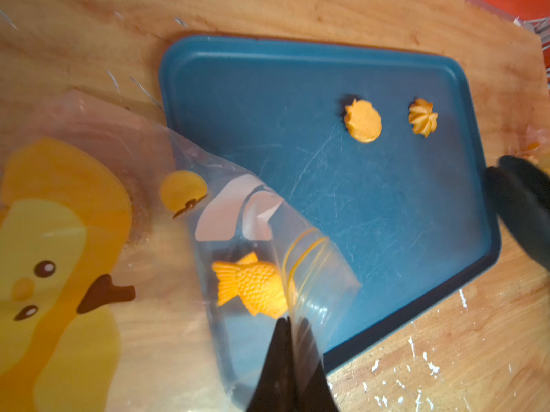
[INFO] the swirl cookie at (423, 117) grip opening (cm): 3.5
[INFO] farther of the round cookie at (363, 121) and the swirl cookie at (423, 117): swirl cookie
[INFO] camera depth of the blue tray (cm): 25.1
